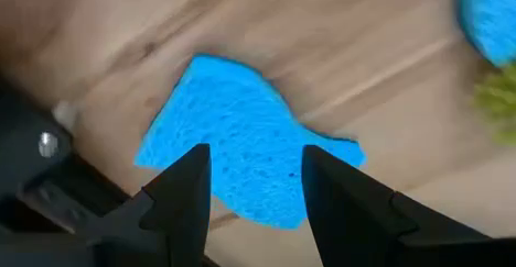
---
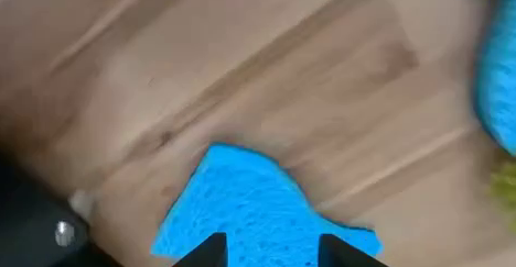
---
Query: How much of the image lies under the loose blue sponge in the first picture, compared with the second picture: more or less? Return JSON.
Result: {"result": "more"}
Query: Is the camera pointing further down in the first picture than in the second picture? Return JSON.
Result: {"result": "yes"}
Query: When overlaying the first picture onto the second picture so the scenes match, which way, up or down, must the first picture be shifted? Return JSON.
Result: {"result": "down"}
